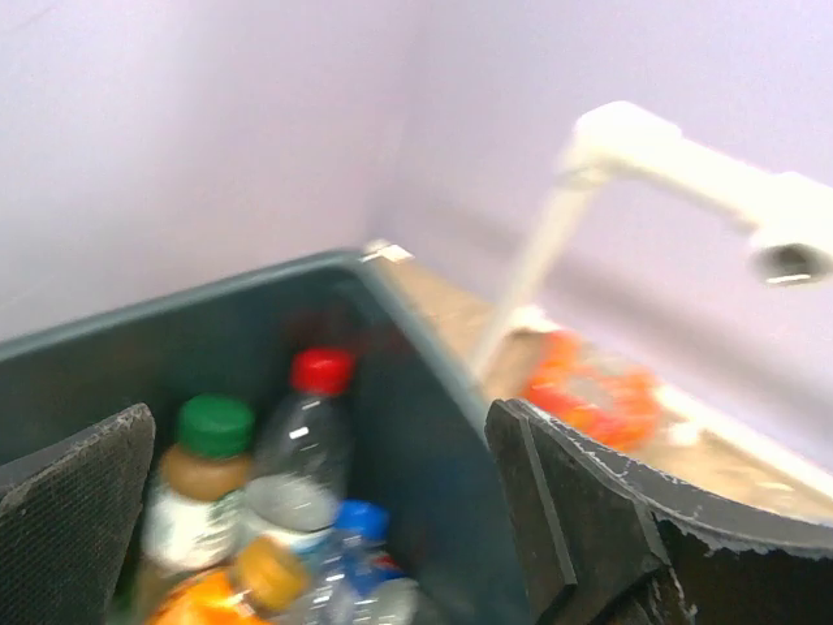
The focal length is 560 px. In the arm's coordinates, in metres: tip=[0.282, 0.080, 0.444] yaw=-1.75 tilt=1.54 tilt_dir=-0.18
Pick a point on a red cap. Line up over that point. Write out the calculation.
Red cap: at (323, 365)
Spot straight below the gripper: (296, 605)
Offset right in the picture ≈ 0.005 m
Offset up in the picture ≈ 0.115 m
Picture right, in the arm's axes = (cos(yaw), sin(yaw)) = (cos(-1.75), sin(-1.75)) = (-0.178, -0.984)
Picture up, in the arm's axes = (-sin(yaw), cos(yaw)) = (0.984, -0.178)
Move = offset right × picture right + offset up × picture up = 0.005 × (-0.178, -0.984) + 0.115 × (0.984, -0.178) = (0.112, -0.025) m
Goal = tip + move = (0.282, 0.080) + (0.112, -0.025) = (0.394, 0.055) m
Distance to move = √(0.112² + (-0.025)²) = 0.115 m
Lined up before the move (within 0.02 m)? 0.115 ≥ 0.02, so no
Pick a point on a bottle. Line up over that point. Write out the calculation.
Bottle: at (305, 443)
Spot straight below the gripper: (296, 605)
Offset right in the picture ≈ -0.002 m
Offset up in the picture ≈ 0.084 m
Picture right, in the arm's axes = (cos(yaw), sin(yaw)) = (cos(-1.75), sin(-1.75)) = (-0.178, -0.984)
Picture up, in the arm's axes = (-sin(yaw), cos(yaw)) = (0.984, -0.178)
Move = offset right × picture right + offset up × picture up = -0.002 × (-0.178, -0.984) + 0.084 × (0.984, -0.178) = (0.083, -0.013) m
Goal = tip + move = (0.282, 0.080) + (0.083, -0.013) = (0.365, 0.067) m
Distance to move = √(0.083² + (-0.013)²) = 0.084 m
Lined up before the move (within 0.02 m)? 0.084 ≥ 0.02, so no
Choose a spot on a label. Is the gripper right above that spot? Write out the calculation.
Label: at (189, 537)
Spot straight below the gripper: (296, 605)
Offset right in the picture ≈ -0.062 m
Offset up in the picture ≈ 0.029 m
Picture right, in the arm's axes = (cos(yaw), sin(yaw)) = (cos(-1.75), sin(-1.75)) = (-0.178, -0.984)
Picture up, in the arm's axes = (-sin(yaw), cos(yaw)) = (0.984, -0.178)
Move = offset right × picture right + offset up × picture up = -0.062 × (-0.178, -0.984) + 0.029 × (0.984, -0.178) = (0.040, 0.056) m
Goal = tip + move = (0.282, 0.080) + (0.040, 0.056) = (0.322, 0.136) m
Distance to move = √(0.040² + 0.056²) = 0.069 m
Lined up (within 0.02 m)? 0.069 ≥ 0.02, so no
